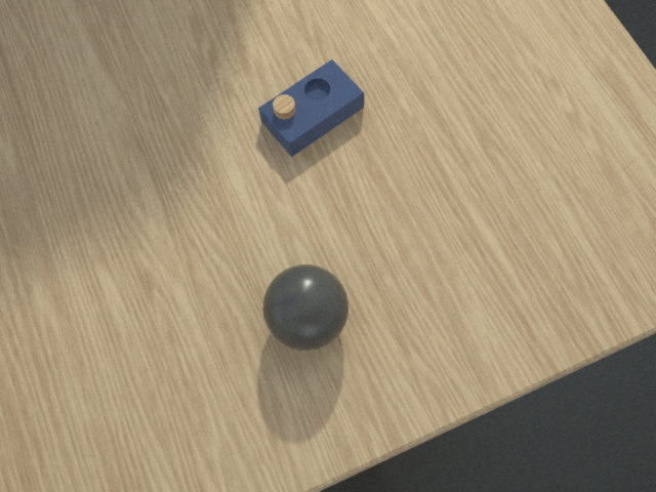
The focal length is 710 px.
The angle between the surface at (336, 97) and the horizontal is 0°.
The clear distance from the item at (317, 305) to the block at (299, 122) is 10 centimetres.
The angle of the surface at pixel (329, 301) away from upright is 53°.
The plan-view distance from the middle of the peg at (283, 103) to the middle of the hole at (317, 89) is 3 centimetres.
